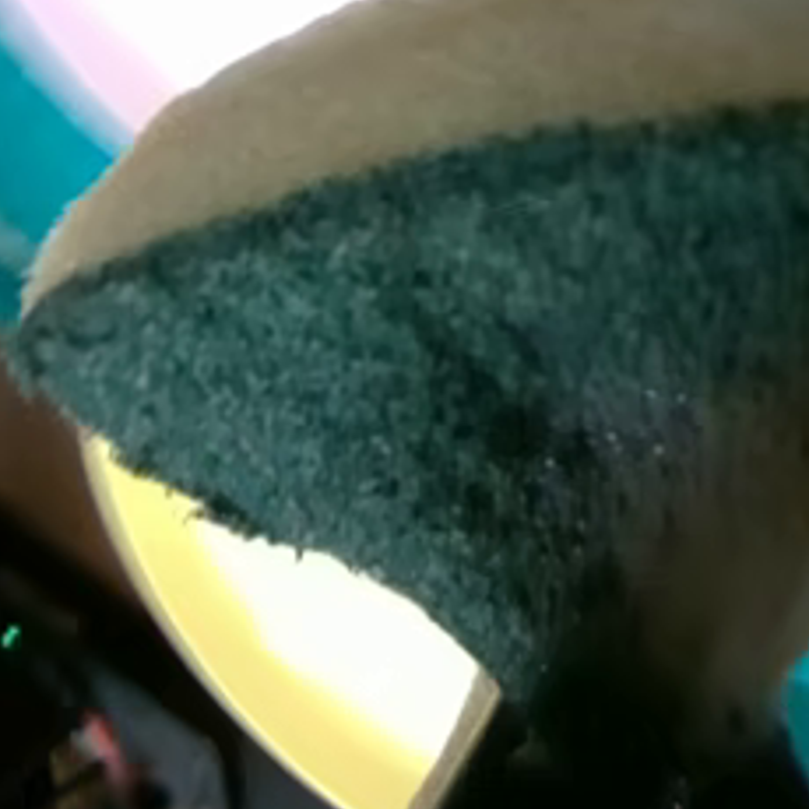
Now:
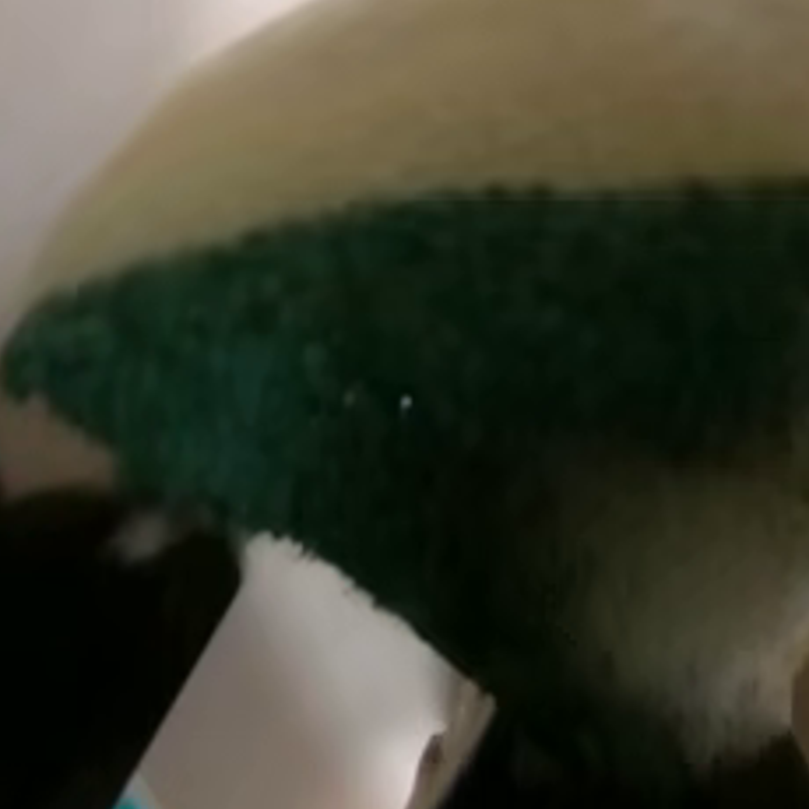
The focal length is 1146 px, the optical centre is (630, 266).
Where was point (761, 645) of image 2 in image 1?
moved
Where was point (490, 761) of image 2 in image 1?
on the gripper
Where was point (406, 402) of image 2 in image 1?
moved
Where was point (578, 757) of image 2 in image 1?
on the gripper
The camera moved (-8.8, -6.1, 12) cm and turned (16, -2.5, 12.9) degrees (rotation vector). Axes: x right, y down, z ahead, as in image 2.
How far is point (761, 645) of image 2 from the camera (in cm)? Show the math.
Same point in image 1: it moved, so can't triangulate
Estimated depth: about 7.4 cm
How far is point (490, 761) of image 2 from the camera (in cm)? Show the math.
Same point in image 1: it moves with the camera, so can't triangulate
Estimated depth: about 6.9 cm
